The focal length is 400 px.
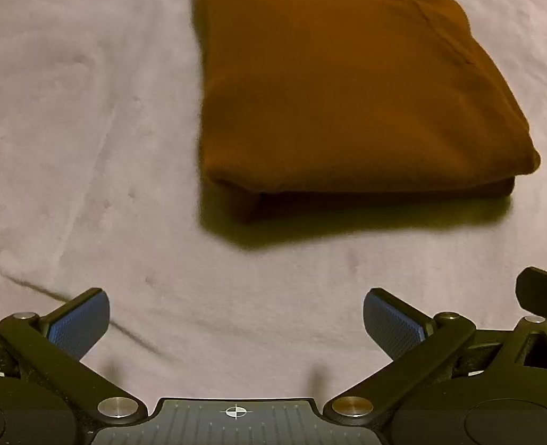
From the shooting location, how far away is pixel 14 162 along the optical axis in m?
0.22

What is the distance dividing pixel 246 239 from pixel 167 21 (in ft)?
0.65

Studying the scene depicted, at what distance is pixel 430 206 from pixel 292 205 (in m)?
0.09

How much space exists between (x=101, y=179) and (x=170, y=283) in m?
0.08

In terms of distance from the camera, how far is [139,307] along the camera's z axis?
0.640 ft

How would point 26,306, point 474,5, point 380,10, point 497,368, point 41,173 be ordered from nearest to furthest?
1. point 497,368
2. point 26,306
3. point 41,173
4. point 380,10
5. point 474,5

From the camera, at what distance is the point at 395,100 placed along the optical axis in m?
0.21

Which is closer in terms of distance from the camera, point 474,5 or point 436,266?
point 436,266

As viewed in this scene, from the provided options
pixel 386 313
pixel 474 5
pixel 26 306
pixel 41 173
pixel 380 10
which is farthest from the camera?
pixel 474 5

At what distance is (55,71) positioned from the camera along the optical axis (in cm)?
25.5

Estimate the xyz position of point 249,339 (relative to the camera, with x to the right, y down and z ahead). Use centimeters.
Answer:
(-1.2, 6.0, 19.9)

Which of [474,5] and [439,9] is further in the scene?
[474,5]

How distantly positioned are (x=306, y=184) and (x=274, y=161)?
2.0 cm

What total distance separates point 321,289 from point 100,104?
7.45 inches

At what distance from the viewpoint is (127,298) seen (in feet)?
0.64

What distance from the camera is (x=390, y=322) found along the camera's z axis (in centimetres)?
11.9

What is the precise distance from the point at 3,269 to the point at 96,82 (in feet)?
0.48

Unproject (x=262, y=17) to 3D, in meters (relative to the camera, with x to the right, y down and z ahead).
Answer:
(-0.005, -0.127, 0.226)

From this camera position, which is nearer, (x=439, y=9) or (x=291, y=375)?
(x=291, y=375)

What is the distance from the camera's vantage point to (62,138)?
23.2cm

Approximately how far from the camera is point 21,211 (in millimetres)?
208

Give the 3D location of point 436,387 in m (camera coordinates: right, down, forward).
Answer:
(0.031, 0.031, 0.067)

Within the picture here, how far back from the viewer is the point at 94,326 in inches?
4.54
